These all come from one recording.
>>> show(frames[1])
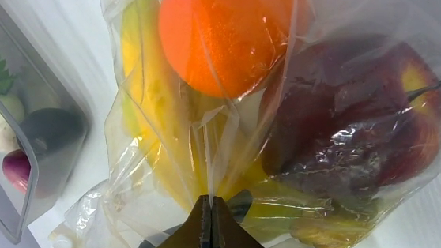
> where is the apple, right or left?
right
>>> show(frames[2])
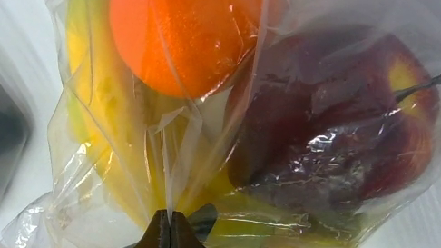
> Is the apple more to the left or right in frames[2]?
right
